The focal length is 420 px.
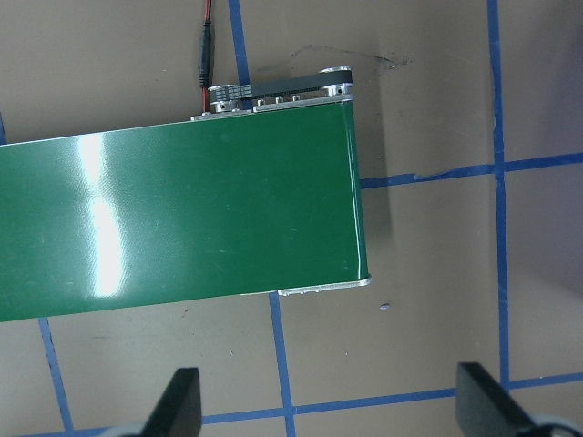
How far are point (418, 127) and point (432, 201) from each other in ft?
0.248

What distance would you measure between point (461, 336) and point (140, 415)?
0.362 metres

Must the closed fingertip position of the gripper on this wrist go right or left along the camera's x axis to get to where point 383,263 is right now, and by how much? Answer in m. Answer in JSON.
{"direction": "right", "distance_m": 0.079}

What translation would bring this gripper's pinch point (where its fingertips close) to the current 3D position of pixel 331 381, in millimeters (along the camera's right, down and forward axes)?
(26, 121, 299)

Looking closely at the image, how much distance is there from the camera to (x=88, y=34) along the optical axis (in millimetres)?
393

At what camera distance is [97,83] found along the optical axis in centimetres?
40.1

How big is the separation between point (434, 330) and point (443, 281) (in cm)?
5.4

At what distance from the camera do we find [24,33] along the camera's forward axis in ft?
1.286

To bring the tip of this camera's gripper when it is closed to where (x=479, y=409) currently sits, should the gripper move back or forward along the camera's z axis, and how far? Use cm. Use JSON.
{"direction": "back", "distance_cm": 3.2}

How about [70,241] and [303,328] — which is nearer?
[70,241]

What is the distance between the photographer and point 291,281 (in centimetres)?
36.5

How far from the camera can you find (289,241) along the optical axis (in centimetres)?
36.0

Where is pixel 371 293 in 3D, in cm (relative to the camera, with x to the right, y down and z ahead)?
(7.8, 8.2, 44.1)

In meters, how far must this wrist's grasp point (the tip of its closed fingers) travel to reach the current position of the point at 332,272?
0.205

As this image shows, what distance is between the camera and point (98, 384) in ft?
1.504

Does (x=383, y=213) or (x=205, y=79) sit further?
(x=383, y=213)

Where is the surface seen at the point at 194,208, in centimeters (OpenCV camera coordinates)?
(-8.7, -0.7, 35.7)

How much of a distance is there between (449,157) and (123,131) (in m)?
0.301

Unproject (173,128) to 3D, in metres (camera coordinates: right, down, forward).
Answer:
(-0.101, -0.071, 0.345)

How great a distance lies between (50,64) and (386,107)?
1.059ft

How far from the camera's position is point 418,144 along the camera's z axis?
0.413 meters

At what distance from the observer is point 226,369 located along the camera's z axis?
1.495 ft

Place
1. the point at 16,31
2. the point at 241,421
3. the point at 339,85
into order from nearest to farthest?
the point at 339,85 < the point at 16,31 < the point at 241,421

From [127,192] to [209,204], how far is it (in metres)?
0.070

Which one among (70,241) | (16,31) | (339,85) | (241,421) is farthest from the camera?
(241,421)

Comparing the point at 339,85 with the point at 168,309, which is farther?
the point at 168,309

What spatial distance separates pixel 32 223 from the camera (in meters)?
0.358
